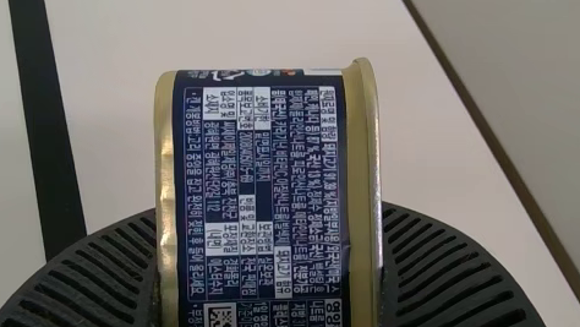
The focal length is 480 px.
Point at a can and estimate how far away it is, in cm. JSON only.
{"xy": [269, 225], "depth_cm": 9.3}
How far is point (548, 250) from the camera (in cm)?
34.7
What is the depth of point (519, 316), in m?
0.08
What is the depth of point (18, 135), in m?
0.30
